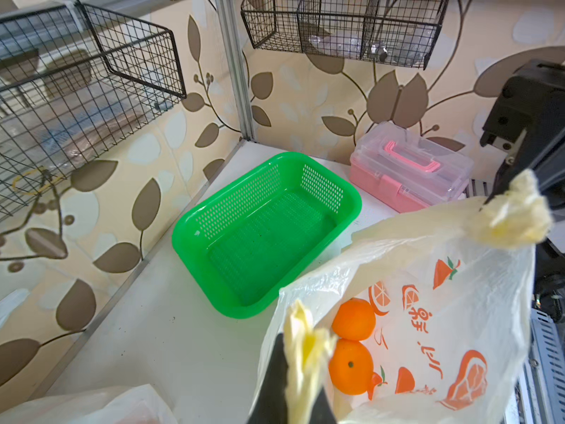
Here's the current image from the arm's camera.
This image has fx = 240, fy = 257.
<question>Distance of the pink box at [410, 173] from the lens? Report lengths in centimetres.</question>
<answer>approx. 53.7 cm</answer>
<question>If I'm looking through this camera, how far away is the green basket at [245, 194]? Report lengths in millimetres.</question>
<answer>approx. 594 mm</answer>
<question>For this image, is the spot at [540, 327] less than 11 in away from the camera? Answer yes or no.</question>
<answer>no</answer>
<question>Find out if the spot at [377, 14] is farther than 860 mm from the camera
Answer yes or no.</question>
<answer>no</answer>
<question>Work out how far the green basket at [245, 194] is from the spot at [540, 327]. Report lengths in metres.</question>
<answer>approx. 0.652 m</answer>
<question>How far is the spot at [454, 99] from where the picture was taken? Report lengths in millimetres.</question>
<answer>approx. 552 mm</answer>
